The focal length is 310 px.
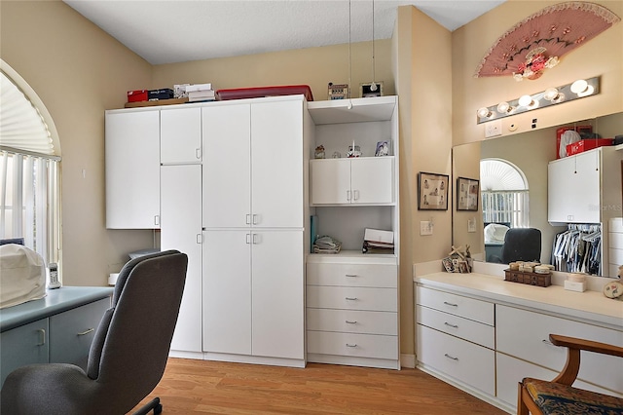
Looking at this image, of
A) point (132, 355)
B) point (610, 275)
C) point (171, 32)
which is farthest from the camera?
point (171, 32)

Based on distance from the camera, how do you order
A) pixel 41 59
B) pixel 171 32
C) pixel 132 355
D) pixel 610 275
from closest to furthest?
pixel 132 355 < pixel 610 275 < pixel 41 59 < pixel 171 32

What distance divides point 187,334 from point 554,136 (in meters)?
3.23

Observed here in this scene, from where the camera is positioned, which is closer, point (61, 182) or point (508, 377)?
point (508, 377)

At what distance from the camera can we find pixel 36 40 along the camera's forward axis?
223cm

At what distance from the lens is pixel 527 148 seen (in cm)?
232

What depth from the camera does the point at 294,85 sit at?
115 inches

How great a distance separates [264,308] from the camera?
8.45 ft

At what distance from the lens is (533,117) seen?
2.33m

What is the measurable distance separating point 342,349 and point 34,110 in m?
2.95

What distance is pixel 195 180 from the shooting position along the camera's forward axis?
271cm

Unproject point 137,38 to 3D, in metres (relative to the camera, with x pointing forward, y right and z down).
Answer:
(2.96, -1.64, -1.60)

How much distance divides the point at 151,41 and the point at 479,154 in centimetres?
317

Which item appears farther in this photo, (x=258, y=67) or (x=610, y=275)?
(x=258, y=67)

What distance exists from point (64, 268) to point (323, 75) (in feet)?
9.14

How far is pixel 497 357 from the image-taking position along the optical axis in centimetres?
197

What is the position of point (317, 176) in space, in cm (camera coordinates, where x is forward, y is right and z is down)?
(273, 6, -27)

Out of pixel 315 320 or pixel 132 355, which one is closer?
pixel 132 355

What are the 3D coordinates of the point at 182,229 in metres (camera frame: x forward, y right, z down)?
(2.73, -1.12, 0.19)

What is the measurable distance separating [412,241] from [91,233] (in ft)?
8.92

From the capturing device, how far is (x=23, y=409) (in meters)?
1.28

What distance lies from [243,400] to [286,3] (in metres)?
2.95

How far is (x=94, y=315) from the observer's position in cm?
176
